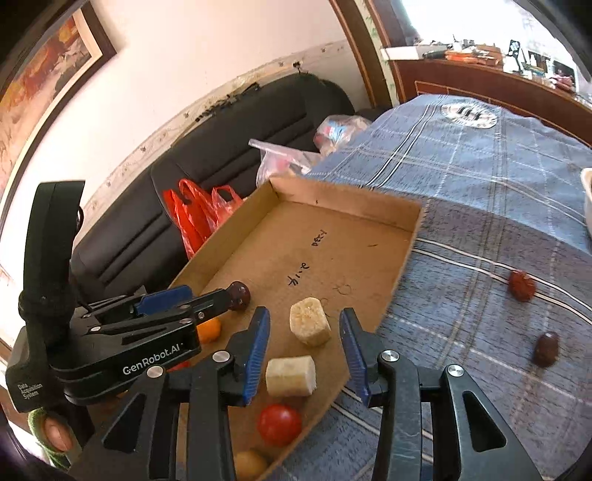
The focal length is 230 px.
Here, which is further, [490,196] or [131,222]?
[131,222]

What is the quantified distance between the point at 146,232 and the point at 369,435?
1155mm

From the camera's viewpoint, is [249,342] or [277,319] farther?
[277,319]

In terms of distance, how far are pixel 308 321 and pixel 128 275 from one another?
120.4 cm

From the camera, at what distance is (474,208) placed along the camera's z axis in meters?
0.175

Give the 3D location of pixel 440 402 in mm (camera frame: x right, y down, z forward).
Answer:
(47, 50, 54)

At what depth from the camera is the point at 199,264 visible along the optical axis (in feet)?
0.833

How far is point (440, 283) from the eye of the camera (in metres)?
0.169

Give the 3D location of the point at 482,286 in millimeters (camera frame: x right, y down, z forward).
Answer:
(154, 27, 148)

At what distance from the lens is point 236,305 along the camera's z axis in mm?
210

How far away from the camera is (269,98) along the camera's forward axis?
2.916 feet

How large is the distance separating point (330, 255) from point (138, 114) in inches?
51.06

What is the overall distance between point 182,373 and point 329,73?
4.994 ft

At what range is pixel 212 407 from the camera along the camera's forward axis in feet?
0.169

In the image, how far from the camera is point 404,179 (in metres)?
0.264

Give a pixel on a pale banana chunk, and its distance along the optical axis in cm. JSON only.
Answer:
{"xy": [291, 375], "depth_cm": 13.9}

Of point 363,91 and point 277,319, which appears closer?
point 277,319

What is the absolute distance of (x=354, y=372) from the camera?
7.8 centimetres
